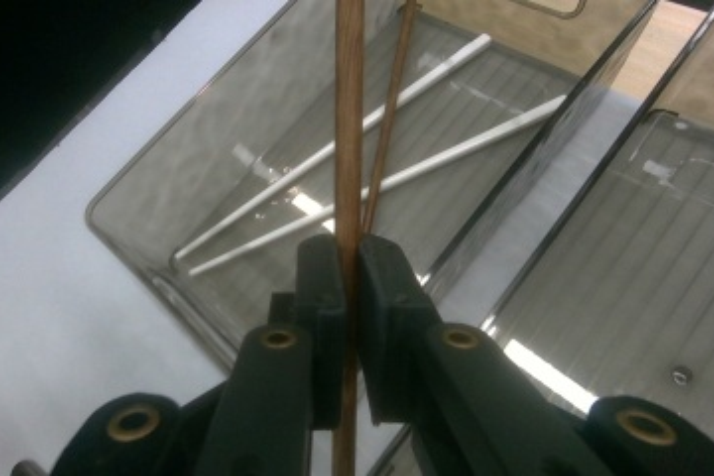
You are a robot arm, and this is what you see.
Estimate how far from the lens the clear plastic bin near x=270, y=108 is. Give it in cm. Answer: 27.5 cm
